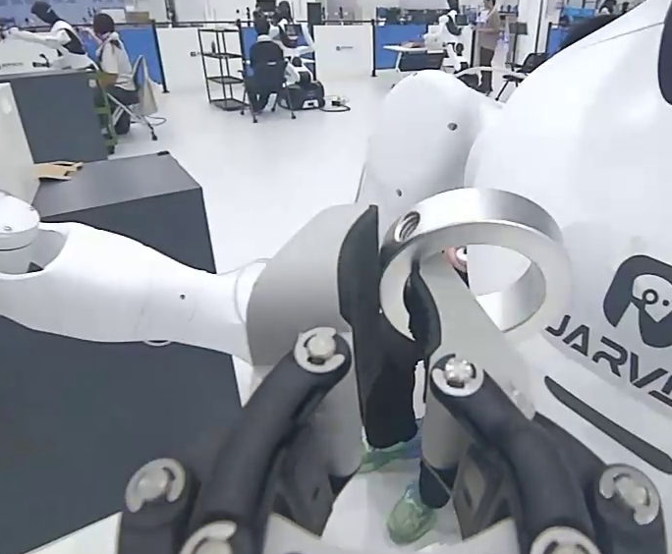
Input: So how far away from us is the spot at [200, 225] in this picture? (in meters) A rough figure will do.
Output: About 1.2 m.
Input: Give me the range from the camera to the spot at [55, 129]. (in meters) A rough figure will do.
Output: I'd estimate 2.9 m.
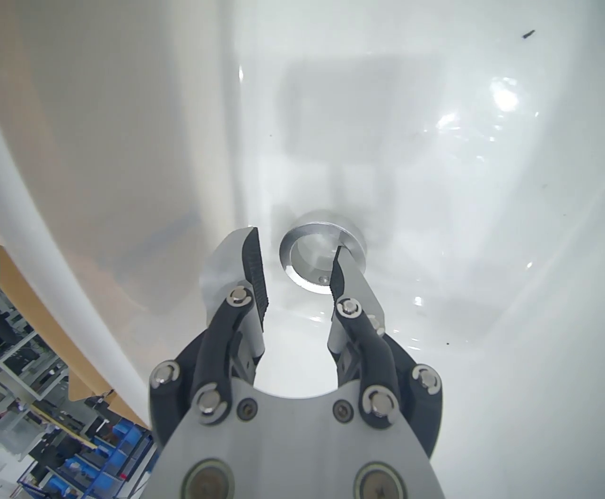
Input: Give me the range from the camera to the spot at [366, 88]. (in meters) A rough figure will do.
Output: I'd estimate 0.1 m.
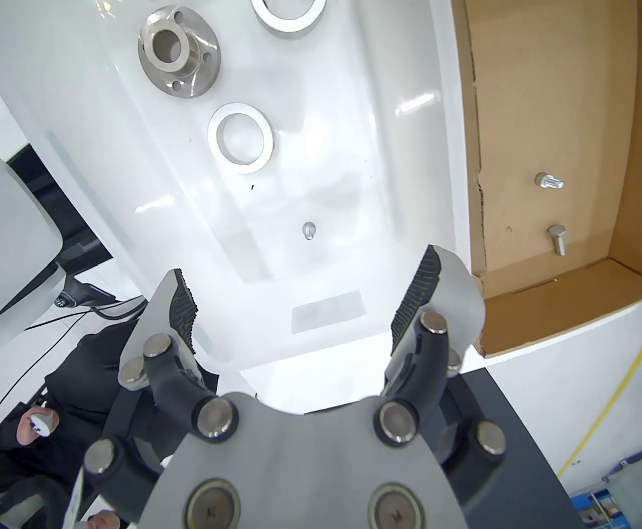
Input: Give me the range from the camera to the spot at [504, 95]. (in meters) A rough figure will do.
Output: I'd estimate 0.2 m.
